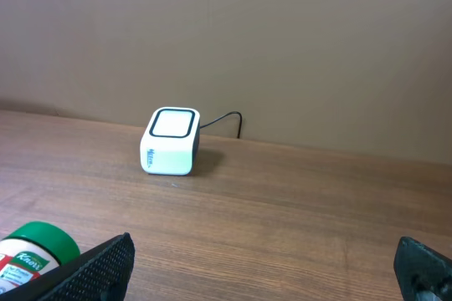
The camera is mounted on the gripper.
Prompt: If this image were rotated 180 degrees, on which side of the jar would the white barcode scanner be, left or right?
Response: Left.

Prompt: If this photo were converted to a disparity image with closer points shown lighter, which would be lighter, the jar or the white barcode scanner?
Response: The jar.

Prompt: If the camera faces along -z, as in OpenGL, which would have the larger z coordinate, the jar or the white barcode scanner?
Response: The jar.

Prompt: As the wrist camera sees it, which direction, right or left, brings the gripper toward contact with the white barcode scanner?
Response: Left.

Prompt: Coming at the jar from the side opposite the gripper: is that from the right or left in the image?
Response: Left.

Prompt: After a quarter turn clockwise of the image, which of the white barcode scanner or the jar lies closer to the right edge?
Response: The white barcode scanner.

